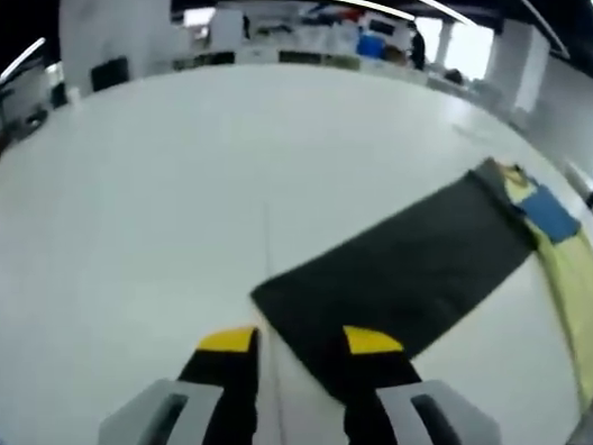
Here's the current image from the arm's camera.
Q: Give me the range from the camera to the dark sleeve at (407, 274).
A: About 15.5 centimeters.
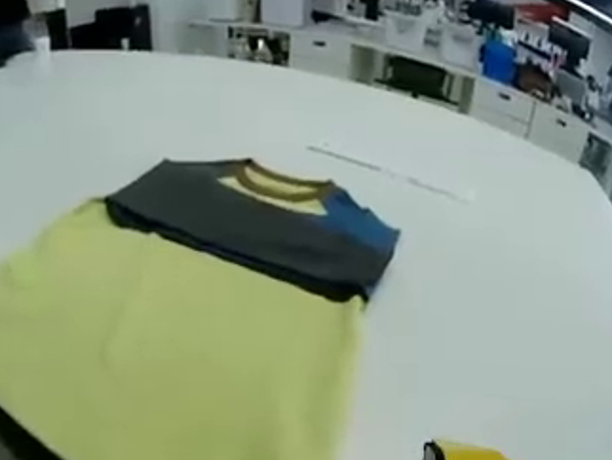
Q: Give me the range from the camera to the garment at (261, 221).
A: About 45.0 centimeters.
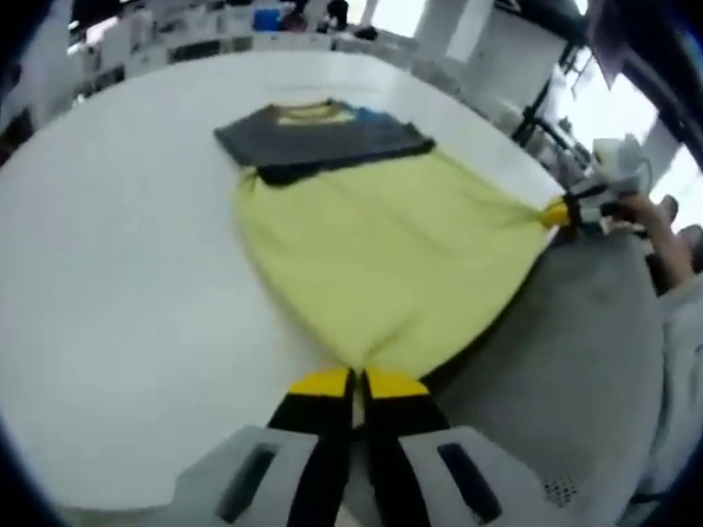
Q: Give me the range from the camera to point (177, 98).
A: About 35.5 centimeters.
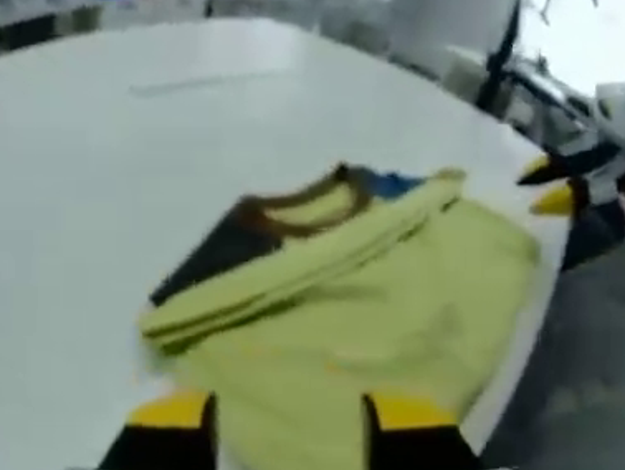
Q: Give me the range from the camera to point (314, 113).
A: About 49.7 centimeters.
